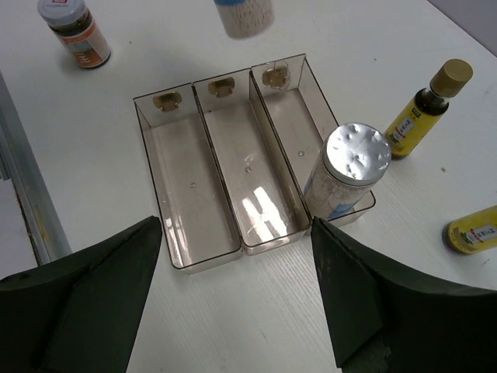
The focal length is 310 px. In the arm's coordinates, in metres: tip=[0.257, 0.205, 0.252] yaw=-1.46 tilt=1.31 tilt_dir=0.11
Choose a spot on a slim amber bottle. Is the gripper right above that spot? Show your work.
Slim amber bottle: pixel (429, 105)
Going straight down, the gripper lands at: (244, 285)
Offset right in the image ≈ 0.201 m
Offset up in the image ≈ 0.173 m
Image right, in the arm's axes = (cos(yaw), sin(yaw)) = (cos(-1.46), sin(-1.46)) = (0.111, -0.994)
Image up, in the arm's axes = (-sin(yaw), cos(yaw)) = (0.994, 0.111)
Move = offset right × image right + offset up × image up = 0.201 × (0.111, -0.994) + 0.173 × (0.994, 0.111) = (0.194, -0.181) m
Goal = tip + move = (0.257, 0.205) + (0.194, -0.181) = (0.451, 0.024) m
Distance to move = √(0.194² + (-0.181)²) = 0.265 m
Lined up (within 0.02 m)? 0.265 ≥ 0.02, so no
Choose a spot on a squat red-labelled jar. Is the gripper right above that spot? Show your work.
Squat red-labelled jar: pixel (67, 17)
Going straight down, the gripper lands at: (244, 285)
Offset right in the image ≈ -0.242 m
Offset up in the image ≈ 0.339 m
Image right, in the arm's axes = (cos(yaw), sin(yaw)) = (cos(-1.46), sin(-1.46)) = (0.111, -0.994)
Image up, in the arm's axes = (-sin(yaw), cos(yaw)) = (0.994, 0.111)
Move = offset right × image right + offset up × image up = -0.242 × (0.111, -0.994) + 0.339 × (0.994, 0.111) = (0.310, 0.278) m
Goal = tip + move = (0.257, 0.205) + (0.310, 0.278) = (0.567, 0.483) m
Distance to move = √(0.310² + 0.278²) = 0.416 m
Lined up (within 0.02 m)? 0.416 ≥ 0.02, so no
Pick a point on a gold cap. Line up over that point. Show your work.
Gold cap: pixel (454, 74)
Going straight down, the gripper lands at: (244, 285)
Offset right in the image ≈ 0.205 m
Offset up in the image ≈ 0.176 m
Image right, in the arm's axes = (cos(yaw), sin(yaw)) = (cos(-1.46), sin(-1.46)) = (0.111, -0.994)
Image up, in the arm's axes = (-sin(yaw), cos(yaw)) = (0.994, 0.111)
Move = offset right × image right + offset up × image up = 0.205 × (0.111, -0.994) + 0.176 × (0.994, 0.111) = (0.198, -0.184) m
Goal = tip + move = (0.257, 0.205) + (0.198, -0.184) = (0.455, 0.021) m
Distance to move = √(0.198² + (-0.184)²) = 0.270 m
Already lined up (within 0.02 m)? 0.270 ≥ 0.02, so no
